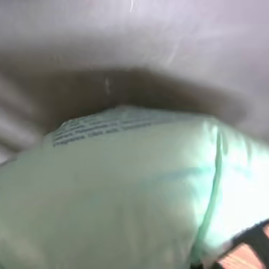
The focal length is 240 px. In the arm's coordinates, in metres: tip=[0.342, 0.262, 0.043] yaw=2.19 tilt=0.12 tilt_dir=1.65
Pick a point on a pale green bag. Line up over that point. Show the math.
Pale green bag: at (111, 195)
Spot straight below the gripper: (93, 148)
Error right in the image ≈ 0.002 m
Error up in the image ≈ 0.020 m, after correcting for the viewing angle (in raw pixels, the point is below the landing spot)
Image right, in the arm's axes = (cos(yaw), sin(yaw)) = (cos(2.19), sin(2.19)) = (-0.580, 0.814)
Image up, in the arm's axes = (-sin(yaw), cos(yaw)) = (-0.814, -0.580)
Move = error right × image right + error up × image up = 0.002 × (-0.580, 0.814) + 0.020 × (-0.814, -0.580) = (-0.017, -0.010) m
New position = tip + move = (0.342, 0.262) + (-0.017, -0.010) = (0.325, 0.252) m
Distance to move = √((-0.017)² + (-0.010)²) = 0.01972 m
Lined up already (within 0.02 m)? 0.01972 < 0.02, so yes
